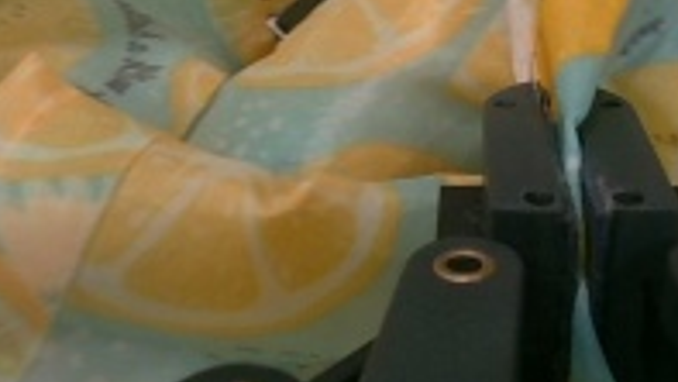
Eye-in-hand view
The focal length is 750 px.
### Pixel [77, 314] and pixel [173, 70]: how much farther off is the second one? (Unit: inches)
0.9 in

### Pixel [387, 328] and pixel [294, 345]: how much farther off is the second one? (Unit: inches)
1.4 in

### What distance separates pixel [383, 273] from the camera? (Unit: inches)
3.9 in

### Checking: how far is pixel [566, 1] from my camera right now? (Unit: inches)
3.6 in

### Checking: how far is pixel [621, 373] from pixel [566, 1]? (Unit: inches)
1.8 in

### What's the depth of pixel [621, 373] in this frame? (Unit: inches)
3.1 in

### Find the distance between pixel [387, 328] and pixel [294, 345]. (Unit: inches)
1.5 in

